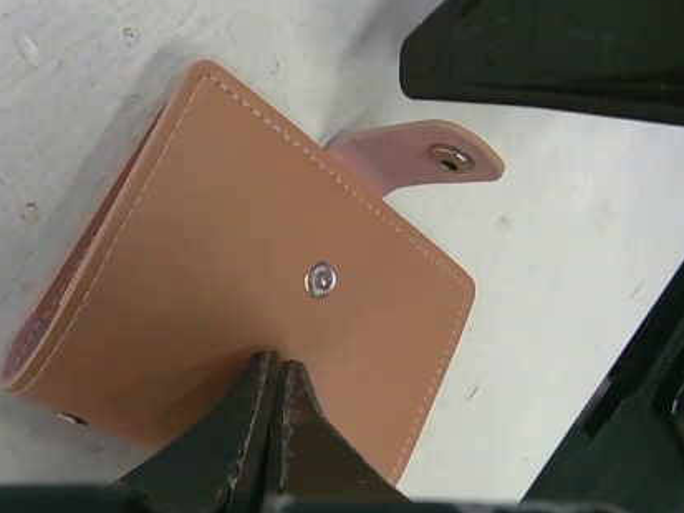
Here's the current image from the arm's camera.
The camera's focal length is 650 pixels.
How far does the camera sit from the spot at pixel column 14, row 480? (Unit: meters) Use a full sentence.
The spot at pixel column 14, row 480 sits 0.133 m from the camera.
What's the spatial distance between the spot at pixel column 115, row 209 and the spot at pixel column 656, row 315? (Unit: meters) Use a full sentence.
The straight-line distance between the spot at pixel column 115, row 209 and the spot at pixel column 656, row 315 is 0.248 m.
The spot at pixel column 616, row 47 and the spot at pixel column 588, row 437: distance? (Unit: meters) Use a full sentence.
The distance from the spot at pixel column 616, row 47 to the spot at pixel column 588, row 437 is 0.190 m.
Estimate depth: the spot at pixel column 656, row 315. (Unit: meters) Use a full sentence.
The spot at pixel column 656, row 315 appears at a camera distance of 0.291 m.
